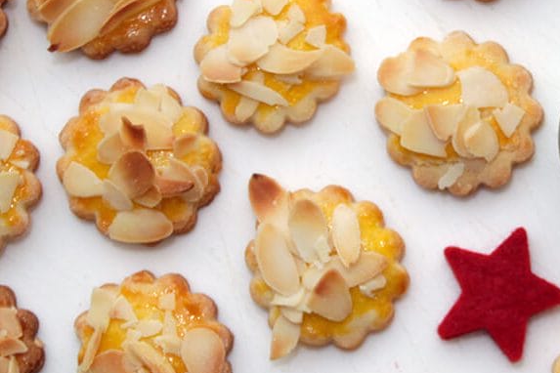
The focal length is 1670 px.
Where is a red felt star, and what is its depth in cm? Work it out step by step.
Pixel: (497, 294)
Opposite edges: (485, 329), (522, 227)
Size in pixels = √((522 − 485)² + (329 − 227)²) = 109 px
True size ≈ 2.5 cm
Depth = focal length × true size / size in pixels = 1670 × 2.5 / 109 = 38.3 cm
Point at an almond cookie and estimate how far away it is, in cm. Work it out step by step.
Pixel: (323, 266)
Opposite edges: (262, 174), (364, 338)
Size in pixels = √((364 − 262)² + (338 − 174)²) = 193 px
True size ≈ 4.4 cm
Depth = focal length × true size / size in pixels = 1670 × 4.4 / 193 = 38.1 cm
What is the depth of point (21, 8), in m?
0.397
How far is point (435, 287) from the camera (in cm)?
38.8
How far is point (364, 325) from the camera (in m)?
0.381
